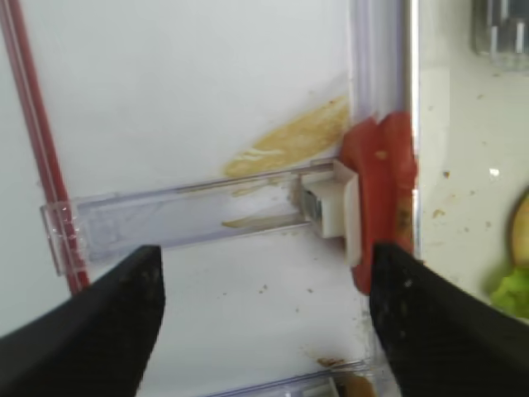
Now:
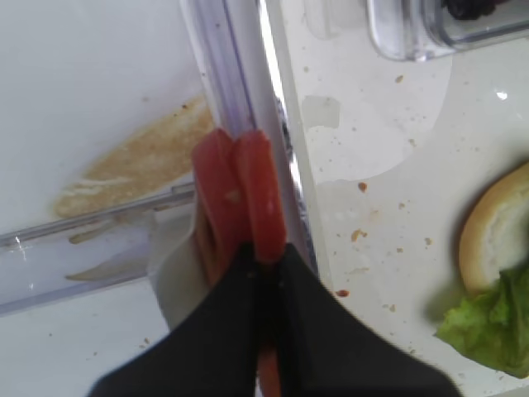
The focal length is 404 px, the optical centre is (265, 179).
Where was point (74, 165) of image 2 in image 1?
[248, 137]
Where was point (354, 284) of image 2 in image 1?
[430, 254]
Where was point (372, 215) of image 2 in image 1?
[450, 198]
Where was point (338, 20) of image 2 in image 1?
[445, 52]
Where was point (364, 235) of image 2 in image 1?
[443, 214]
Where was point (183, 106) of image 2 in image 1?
[331, 101]
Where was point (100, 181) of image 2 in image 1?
[262, 151]
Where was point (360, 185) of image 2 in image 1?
[445, 173]
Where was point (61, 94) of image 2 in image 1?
[252, 85]
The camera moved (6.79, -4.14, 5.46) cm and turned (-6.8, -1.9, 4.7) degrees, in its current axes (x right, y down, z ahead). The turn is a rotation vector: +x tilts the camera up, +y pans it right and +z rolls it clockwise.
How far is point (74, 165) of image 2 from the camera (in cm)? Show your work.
In image 1: (248, 137)
Lens distortion: small
Without the rotation = (248, 137) rotated by (6.8, 1.9, -4.7) degrees = (256, 89)
Shift in x = 256 - 74 = 182 px
Pixels from centre = 256 - 265 = -9 px
Depth = (focal length * move right - pixels from centre * move ahead) / shift = (404 * 6.79 - (-9) * 5.46) / 182 = (2743.16 - (-49.14)) / 182 = 2792.3 / 182 = 15.3 cm
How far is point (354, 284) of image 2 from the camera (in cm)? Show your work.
In image 1: (430, 254)
Lens distortion: small
Without the rotation = (430, 254) rotated by (6.8, 1.9, -4.7) degrees = (447, 192)
Shift in x = 447 - 354 = 93 px
Pixels from centre = 447 - 265 = 182 px
Depth = (focal length * move right - pixels from centre * move ahead) / shift = (404 * 6.79 - 182 * 5.46) / 93 = (2743.16 - 993.72) / 93 = 1749.44 / 93 = 18.8 cm
